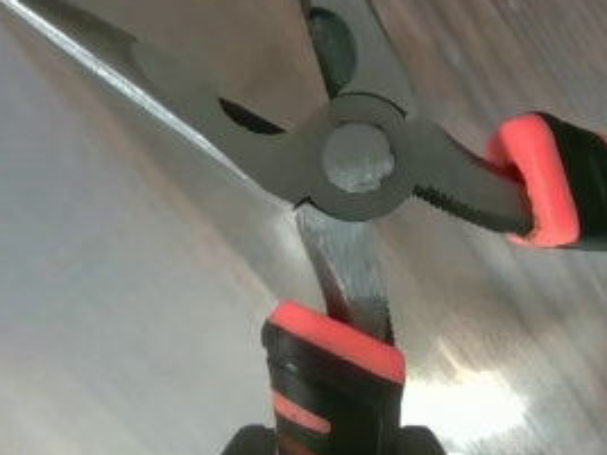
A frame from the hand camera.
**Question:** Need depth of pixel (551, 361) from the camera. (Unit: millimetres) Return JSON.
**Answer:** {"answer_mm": 201}

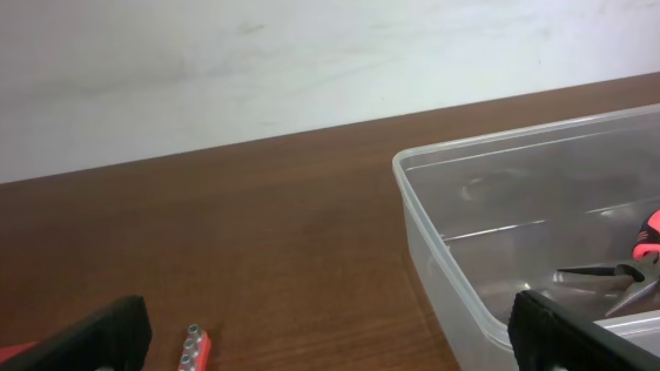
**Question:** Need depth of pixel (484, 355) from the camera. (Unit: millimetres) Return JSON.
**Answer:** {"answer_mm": 196}

